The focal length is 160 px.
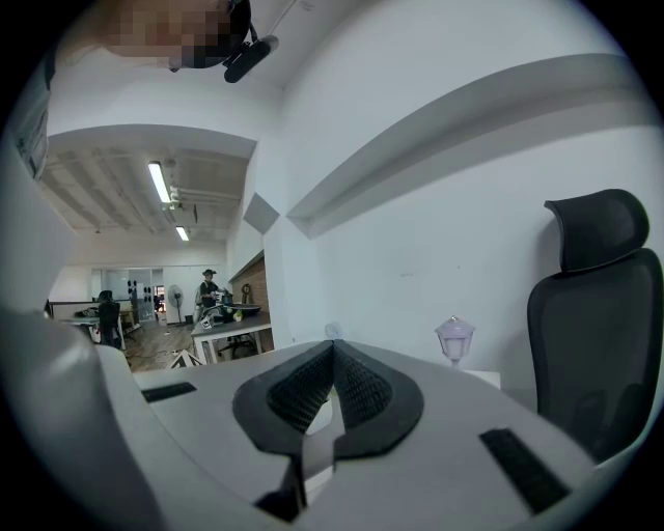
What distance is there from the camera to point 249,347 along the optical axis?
8.423ft

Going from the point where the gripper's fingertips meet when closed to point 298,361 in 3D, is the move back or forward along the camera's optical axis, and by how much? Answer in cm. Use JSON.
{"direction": "back", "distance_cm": 2.3}

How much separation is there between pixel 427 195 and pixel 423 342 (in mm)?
512

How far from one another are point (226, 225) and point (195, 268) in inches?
92.65

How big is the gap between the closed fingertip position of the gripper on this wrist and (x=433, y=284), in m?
0.489

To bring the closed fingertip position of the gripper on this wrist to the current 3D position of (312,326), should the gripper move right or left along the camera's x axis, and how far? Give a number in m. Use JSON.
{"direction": "left", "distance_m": 0.118}

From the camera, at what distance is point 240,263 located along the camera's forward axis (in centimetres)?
265.0

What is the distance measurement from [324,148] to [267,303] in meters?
1.824

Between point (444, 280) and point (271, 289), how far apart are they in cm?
102.1

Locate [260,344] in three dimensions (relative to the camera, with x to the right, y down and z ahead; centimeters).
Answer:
(-121.7, 133.2, 232.9)

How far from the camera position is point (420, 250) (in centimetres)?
49.4

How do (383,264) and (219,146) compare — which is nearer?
(383,264)

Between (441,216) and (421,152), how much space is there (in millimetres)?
251

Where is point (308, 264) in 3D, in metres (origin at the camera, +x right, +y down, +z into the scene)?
(-0.154, -0.004, 0.963)

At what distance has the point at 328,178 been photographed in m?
0.623

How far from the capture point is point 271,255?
1.050 m

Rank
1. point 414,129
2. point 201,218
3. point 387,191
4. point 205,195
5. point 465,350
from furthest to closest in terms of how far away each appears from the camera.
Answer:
point 201,218
point 205,195
point 387,191
point 414,129
point 465,350

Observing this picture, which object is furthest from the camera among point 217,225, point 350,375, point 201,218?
point 217,225

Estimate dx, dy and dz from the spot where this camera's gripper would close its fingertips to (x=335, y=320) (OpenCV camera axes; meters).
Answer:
(0.019, 0.253, 0.730)

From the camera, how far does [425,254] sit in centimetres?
48.1

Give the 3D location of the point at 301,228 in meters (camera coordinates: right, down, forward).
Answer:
(-0.206, -0.237, 0.976)

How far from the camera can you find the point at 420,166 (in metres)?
0.462

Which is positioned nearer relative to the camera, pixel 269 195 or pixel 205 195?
pixel 269 195

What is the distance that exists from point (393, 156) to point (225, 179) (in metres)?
3.294

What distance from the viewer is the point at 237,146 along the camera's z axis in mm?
939

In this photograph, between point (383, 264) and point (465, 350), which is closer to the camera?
point (465, 350)

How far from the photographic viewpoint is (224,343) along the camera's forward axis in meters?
2.426
